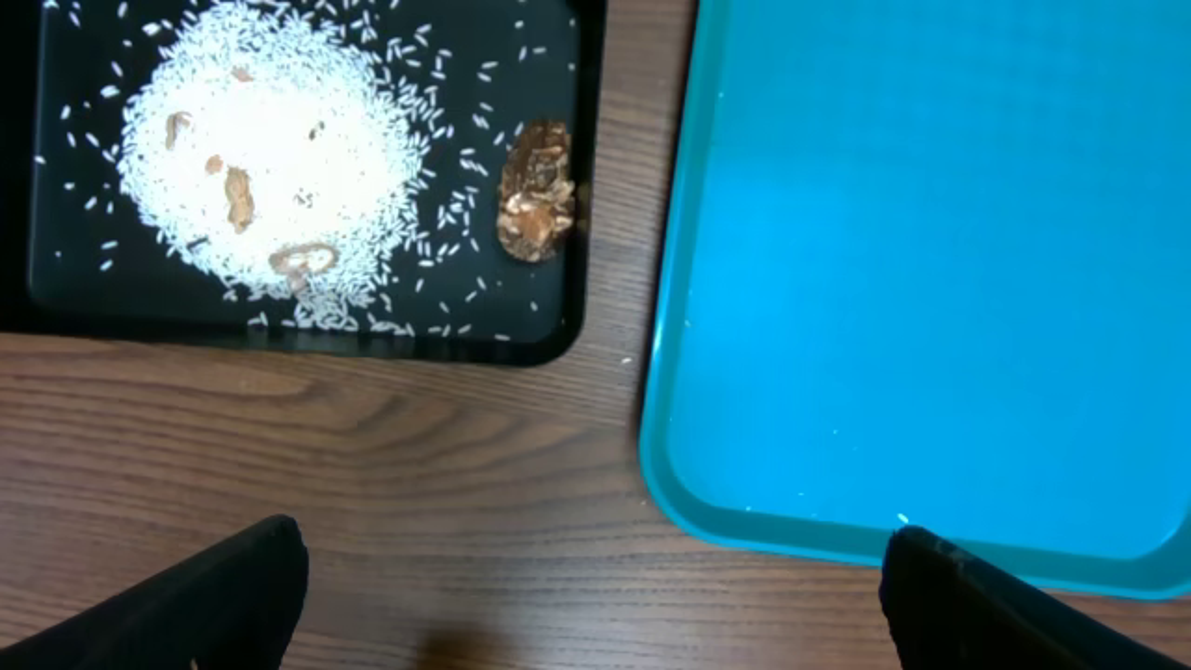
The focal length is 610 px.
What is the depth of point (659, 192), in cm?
29.2
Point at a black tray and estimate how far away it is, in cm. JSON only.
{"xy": [151, 300], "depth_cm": 27.6}
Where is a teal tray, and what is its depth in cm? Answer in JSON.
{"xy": [920, 365], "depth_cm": 29.9}
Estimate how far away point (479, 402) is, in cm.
28.9
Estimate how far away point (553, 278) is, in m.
0.287
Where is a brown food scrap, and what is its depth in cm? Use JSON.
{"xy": [535, 222], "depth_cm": 27.0}
